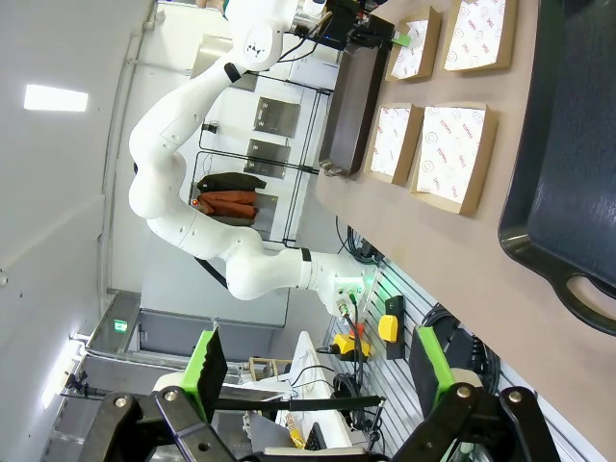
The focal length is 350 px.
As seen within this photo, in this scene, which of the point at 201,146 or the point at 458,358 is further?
the point at 201,146

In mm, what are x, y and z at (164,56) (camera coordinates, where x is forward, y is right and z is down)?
(3858, -1893, -2381)

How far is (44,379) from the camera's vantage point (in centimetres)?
247.1

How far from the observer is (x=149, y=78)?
153.53 inches

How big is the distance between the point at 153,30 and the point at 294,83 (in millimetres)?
2074

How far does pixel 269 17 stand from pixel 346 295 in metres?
0.73

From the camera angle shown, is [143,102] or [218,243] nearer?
[218,243]

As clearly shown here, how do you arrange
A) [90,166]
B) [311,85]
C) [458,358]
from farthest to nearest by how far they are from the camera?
[311,85], [90,166], [458,358]

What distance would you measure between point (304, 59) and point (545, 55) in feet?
14.66

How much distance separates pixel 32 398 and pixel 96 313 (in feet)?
5.99

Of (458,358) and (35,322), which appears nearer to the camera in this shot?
(458,358)

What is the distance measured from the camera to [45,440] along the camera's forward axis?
2217mm

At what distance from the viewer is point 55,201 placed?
2.63m

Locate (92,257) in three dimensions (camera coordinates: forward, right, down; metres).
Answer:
(3.704, -2.644, 0.230)

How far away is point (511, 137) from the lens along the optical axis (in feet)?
1.18

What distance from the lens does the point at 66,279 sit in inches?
119.47

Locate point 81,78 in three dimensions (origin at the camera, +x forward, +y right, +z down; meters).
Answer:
(2.603, -2.193, -1.543)

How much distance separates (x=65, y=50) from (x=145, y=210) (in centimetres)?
273.0

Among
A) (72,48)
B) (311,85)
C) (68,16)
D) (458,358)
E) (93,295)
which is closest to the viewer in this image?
(458,358)

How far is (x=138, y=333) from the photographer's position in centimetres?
436.9

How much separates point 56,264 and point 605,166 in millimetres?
3750

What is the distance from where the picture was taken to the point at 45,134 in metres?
2.24

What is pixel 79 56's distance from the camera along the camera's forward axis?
2.43 m
